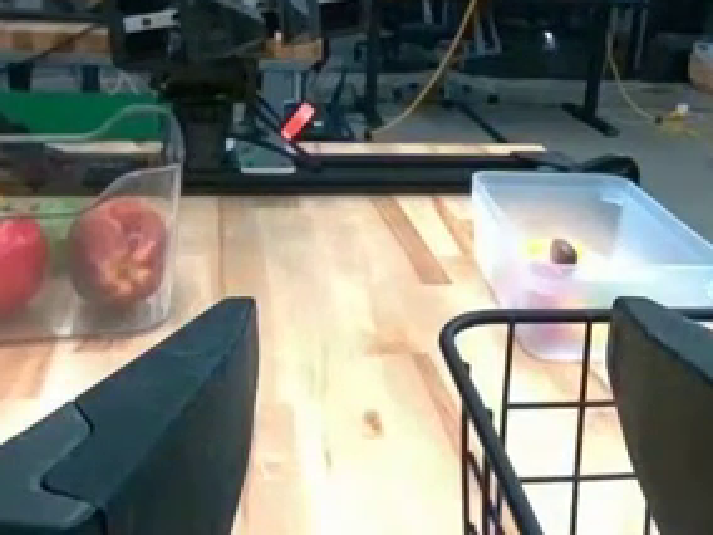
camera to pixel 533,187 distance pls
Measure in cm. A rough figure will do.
Roughly 64 cm.
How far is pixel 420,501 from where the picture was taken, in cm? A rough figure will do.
Estimated at 38 cm.
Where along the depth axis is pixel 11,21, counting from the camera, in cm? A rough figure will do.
175 cm.
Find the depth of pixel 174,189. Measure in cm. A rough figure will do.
Roughly 49 cm.
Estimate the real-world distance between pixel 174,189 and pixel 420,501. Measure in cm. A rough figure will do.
approx 24 cm
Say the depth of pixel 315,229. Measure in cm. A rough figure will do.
Pixel 315,229 sits about 68 cm away.
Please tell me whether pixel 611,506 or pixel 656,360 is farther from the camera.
Looks like pixel 611,506.
